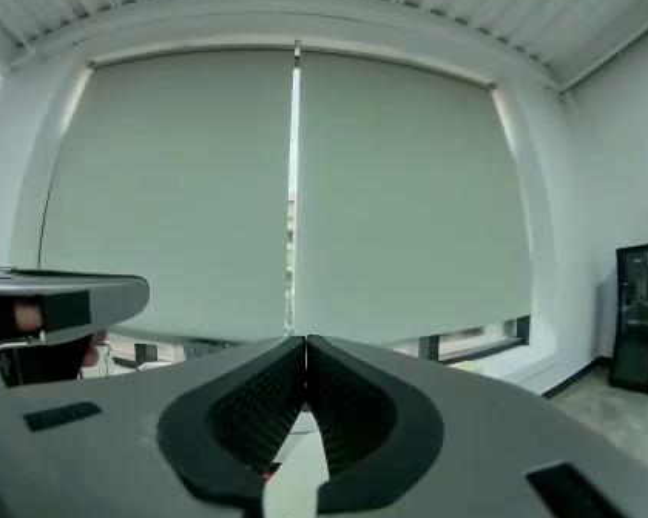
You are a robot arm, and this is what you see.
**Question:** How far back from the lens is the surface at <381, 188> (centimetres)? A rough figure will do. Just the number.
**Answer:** 127

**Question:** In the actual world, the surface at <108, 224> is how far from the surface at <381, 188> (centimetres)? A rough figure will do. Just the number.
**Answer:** 160

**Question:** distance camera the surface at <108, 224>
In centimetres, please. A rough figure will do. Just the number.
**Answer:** 101

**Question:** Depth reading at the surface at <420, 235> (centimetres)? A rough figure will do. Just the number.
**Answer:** 131

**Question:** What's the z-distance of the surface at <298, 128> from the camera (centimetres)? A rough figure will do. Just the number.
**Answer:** 120

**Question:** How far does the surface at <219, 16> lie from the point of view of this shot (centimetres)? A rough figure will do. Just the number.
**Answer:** 95

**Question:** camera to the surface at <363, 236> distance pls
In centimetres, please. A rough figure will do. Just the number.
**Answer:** 124

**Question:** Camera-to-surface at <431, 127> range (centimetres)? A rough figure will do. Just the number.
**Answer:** 136

